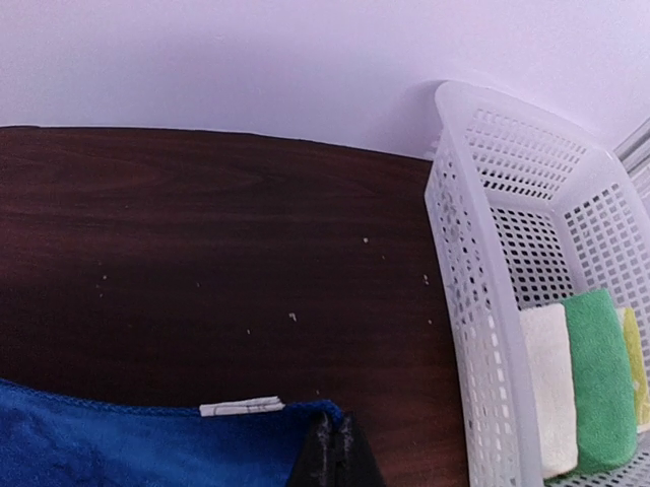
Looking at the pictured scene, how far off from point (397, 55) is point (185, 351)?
256 millimetres

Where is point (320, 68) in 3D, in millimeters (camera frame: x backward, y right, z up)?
(-239, -7, 131)

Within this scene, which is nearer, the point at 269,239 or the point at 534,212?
the point at 269,239

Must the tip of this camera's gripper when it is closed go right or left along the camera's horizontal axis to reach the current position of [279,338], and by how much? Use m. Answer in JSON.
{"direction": "left", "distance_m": 0.035}

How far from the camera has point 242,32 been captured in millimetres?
206

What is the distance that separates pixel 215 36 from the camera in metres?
0.205

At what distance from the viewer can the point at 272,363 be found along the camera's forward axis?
213 millimetres

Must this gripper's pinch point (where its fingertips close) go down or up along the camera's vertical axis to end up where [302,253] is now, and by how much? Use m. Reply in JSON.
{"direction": "up", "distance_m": 0.046}

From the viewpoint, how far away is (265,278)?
238mm

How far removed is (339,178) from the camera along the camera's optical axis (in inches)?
11.66

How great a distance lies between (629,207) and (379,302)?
0.965 ft

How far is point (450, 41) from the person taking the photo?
0.707 feet

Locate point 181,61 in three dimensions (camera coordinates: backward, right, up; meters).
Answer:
(-0.219, -0.112, 0.136)

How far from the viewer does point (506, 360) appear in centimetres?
14.3

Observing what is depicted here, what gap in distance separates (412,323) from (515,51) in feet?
0.762

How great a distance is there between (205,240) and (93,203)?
0.329 feet

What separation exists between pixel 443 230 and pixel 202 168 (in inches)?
7.80

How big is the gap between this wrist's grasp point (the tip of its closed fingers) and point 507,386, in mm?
115

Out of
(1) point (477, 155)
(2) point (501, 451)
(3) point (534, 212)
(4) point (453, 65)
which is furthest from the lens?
(3) point (534, 212)

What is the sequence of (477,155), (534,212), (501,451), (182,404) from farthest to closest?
(534,212) > (477,155) > (182,404) > (501,451)

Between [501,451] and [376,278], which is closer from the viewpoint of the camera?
[501,451]

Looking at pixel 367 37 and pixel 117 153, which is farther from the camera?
pixel 117 153

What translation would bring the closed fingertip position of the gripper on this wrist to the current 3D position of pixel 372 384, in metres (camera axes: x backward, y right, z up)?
(-0.131, 0.027, -0.044)

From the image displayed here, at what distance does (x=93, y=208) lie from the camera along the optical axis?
223 millimetres

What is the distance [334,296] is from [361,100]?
16.0 centimetres

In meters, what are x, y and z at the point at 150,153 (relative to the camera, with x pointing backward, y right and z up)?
(-0.258, -0.151, 0.074)

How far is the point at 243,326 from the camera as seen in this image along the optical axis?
21.9 centimetres
